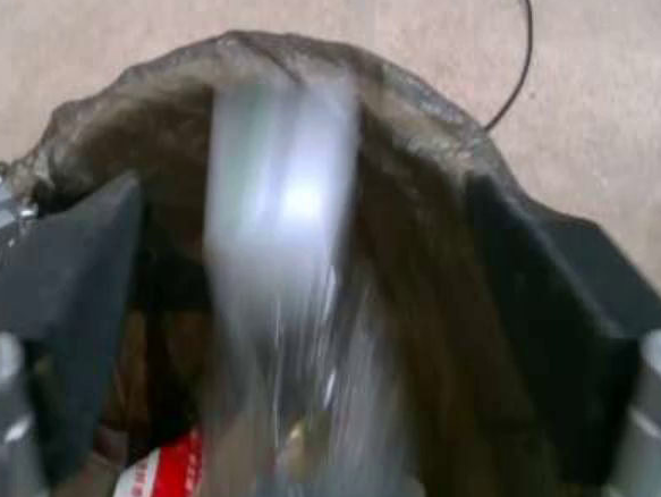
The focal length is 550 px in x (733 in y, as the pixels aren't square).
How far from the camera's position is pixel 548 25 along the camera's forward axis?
3.023 ft

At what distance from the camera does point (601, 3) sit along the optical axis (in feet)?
3.159

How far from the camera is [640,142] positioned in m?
0.789

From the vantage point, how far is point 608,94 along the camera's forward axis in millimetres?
841

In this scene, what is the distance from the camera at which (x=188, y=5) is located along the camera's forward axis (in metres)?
0.899

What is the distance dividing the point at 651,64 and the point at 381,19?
406mm

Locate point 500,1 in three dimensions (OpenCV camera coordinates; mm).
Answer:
(284, -312, 949)

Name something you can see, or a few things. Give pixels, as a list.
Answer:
- clear plastic bottle (279, 237)

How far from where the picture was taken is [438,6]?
3.062 feet

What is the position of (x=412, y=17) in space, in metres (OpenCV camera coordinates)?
(0.133, -0.286, 0.915)

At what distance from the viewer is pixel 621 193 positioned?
0.740 meters

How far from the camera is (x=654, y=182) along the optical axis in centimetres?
75.2
